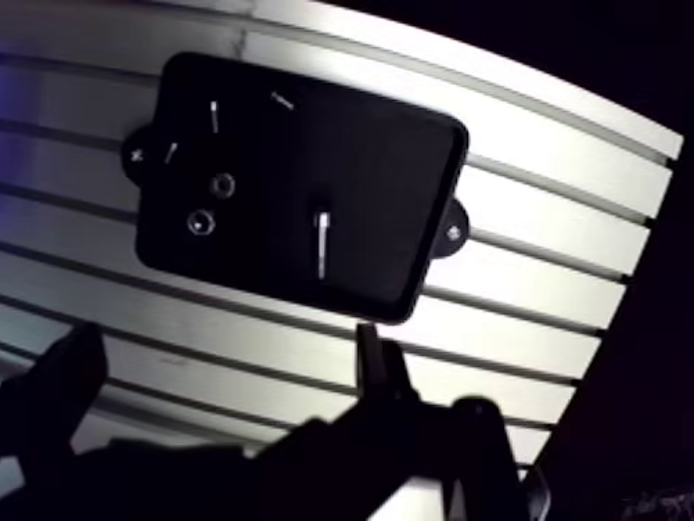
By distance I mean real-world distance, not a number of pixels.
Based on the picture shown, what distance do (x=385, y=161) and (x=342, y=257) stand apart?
73 millimetres

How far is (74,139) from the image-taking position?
0.34 meters

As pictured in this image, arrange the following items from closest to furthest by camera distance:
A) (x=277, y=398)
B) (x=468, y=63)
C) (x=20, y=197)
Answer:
(x=468, y=63) < (x=20, y=197) < (x=277, y=398)

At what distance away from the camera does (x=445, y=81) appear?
33.0 centimetres

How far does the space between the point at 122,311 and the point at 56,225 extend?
8.6 centimetres

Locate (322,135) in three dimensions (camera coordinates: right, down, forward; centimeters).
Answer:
(-1.6, -8.1, 33.6)

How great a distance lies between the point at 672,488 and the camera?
5.708ft

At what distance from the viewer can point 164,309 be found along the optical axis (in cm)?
38.7

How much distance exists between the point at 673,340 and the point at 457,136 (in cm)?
159.4

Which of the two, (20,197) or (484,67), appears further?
(20,197)

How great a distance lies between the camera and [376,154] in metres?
0.34

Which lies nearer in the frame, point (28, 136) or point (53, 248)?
point (28, 136)

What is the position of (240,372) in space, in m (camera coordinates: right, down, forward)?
(-0.084, 0.088, 0.409)

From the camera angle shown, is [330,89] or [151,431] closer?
[330,89]

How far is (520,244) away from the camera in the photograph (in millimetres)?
378

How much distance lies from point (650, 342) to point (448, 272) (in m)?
1.48

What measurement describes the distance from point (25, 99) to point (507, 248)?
371 mm

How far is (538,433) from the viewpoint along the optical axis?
0.44 meters

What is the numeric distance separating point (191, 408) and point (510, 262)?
0.28 m

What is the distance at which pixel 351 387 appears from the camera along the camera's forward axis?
1.386ft

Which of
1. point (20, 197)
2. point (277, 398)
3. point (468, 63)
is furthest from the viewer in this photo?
point (277, 398)

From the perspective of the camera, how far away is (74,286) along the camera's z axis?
1.243ft

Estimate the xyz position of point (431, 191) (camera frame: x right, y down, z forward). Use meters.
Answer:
(0.057, -0.046, 0.352)
